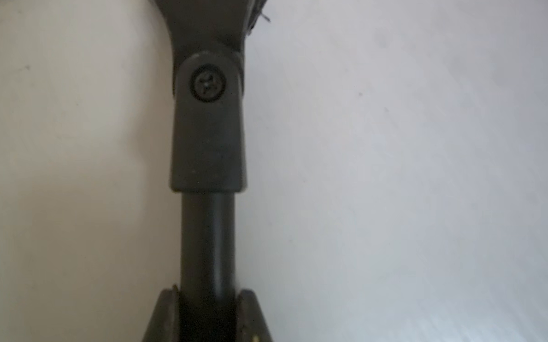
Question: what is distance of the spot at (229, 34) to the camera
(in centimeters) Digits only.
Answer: 8.5

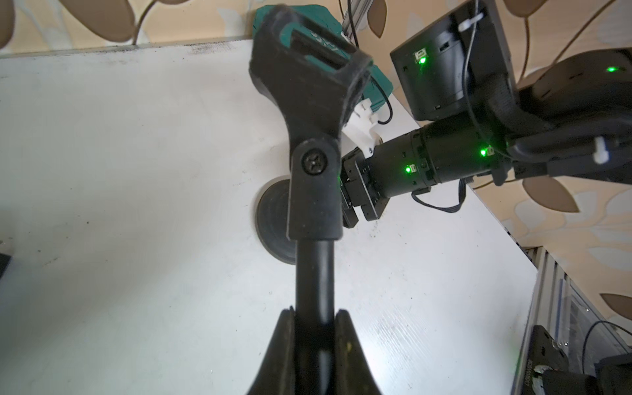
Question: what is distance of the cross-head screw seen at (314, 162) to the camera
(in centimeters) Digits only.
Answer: 8.2

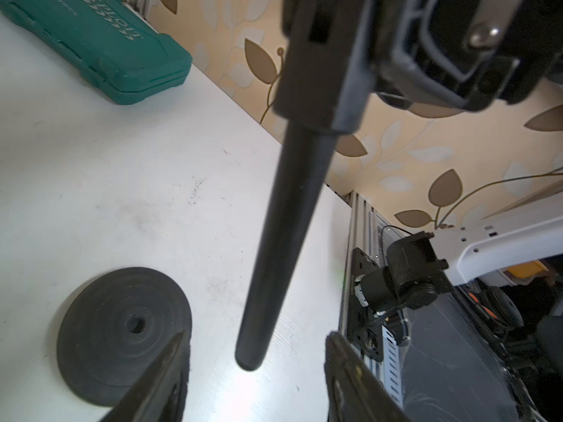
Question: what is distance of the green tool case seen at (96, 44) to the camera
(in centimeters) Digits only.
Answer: 30.7

